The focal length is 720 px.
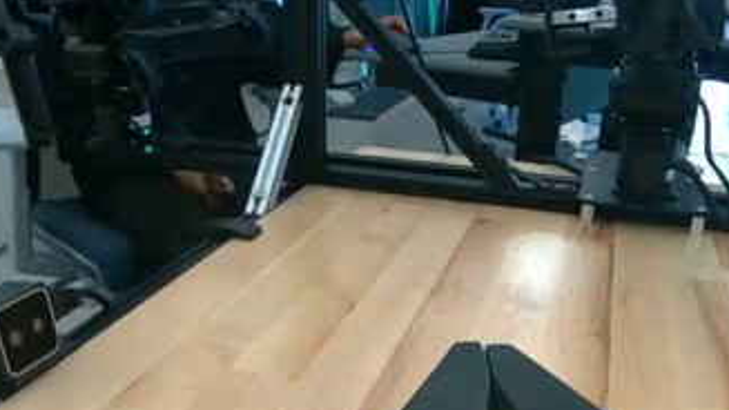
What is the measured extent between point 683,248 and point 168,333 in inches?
18.00

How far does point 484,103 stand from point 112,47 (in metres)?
0.749

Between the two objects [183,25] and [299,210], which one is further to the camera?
[183,25]

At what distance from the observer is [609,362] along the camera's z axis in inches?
17.97

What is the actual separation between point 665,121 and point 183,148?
53.7cm

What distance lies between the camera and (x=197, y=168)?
2.835ft

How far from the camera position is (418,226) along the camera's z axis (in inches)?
27.34

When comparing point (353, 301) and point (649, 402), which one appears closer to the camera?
point (649, 402)

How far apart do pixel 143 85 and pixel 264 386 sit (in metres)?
0.515

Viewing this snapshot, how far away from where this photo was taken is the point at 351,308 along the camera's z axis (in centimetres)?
52.8

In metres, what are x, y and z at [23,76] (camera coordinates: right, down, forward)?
(-0.337, -0.125, 0.761)

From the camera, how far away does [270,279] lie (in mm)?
579

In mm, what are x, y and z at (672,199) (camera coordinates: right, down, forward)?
(309, -6, 706)

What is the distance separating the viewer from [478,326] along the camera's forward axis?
0.501 metres

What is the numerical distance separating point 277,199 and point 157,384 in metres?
0.358

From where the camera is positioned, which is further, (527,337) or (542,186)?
(542,186)

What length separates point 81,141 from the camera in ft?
2.943

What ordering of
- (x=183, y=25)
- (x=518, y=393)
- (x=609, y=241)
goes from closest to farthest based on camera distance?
(x=518, y=393) → (x=609, y=241) → (x=183, y=25)

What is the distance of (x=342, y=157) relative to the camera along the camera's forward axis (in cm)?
85.0

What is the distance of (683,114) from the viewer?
671mm

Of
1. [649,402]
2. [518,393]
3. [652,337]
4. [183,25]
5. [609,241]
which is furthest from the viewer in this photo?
[183,25]

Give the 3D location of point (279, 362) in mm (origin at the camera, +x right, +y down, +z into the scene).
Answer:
(-54, 101, 459)

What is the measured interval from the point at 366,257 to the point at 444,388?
1.759 feet
